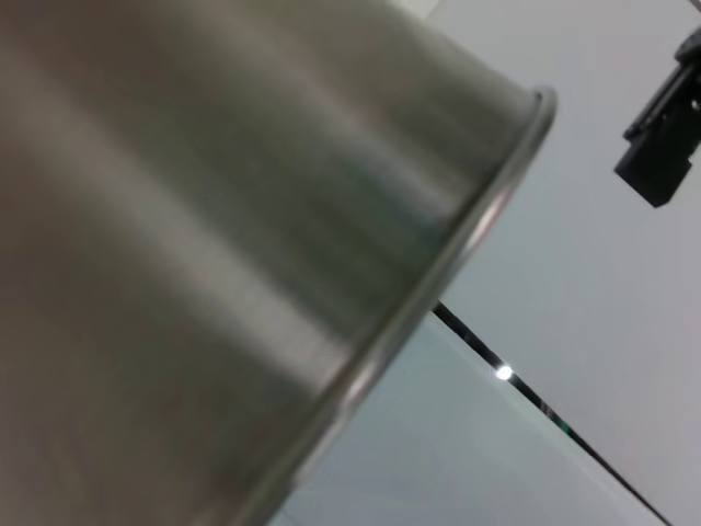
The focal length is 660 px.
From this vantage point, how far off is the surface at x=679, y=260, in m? 0.759 metres
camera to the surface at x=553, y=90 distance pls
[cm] 70.0 centimetres
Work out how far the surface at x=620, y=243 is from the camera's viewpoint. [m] 0.776 metres
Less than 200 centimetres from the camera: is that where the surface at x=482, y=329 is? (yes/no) yes
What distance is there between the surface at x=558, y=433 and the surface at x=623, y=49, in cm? 51.0 centimetres
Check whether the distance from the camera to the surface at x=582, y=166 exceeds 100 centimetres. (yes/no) no
